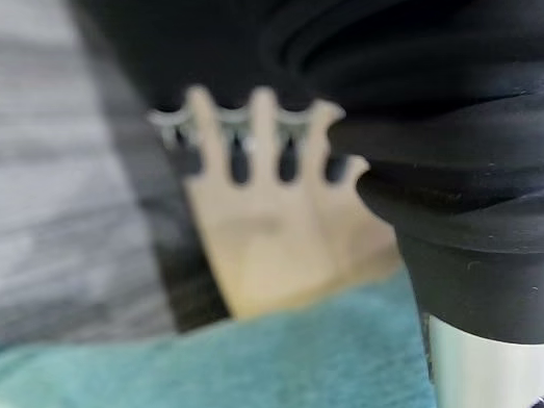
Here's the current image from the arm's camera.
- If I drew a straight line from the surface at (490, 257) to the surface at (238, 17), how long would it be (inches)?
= 2.9
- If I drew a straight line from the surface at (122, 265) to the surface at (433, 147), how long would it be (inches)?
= 16.5
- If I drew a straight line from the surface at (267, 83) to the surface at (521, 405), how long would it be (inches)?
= 4.4
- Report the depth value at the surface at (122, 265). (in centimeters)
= 40.9
